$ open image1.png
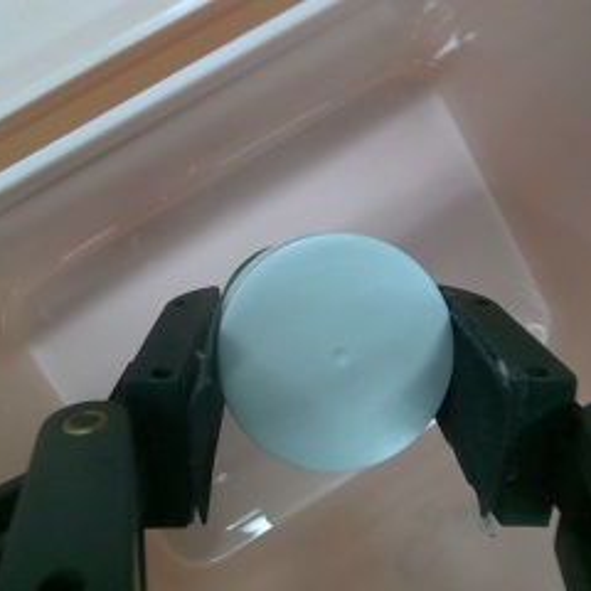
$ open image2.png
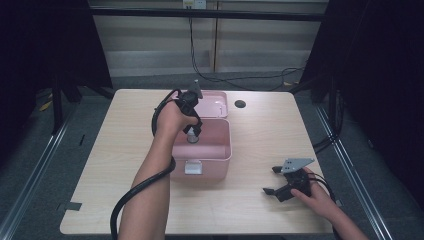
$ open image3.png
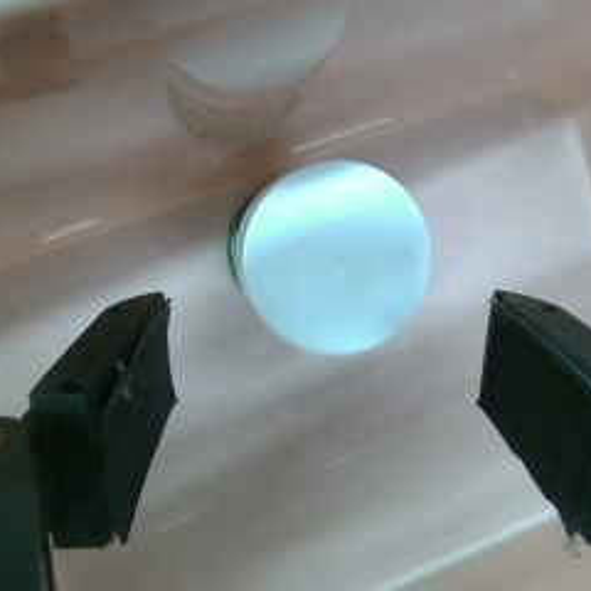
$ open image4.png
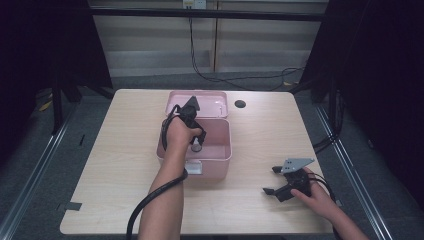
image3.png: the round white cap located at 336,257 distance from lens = 10.9 cm
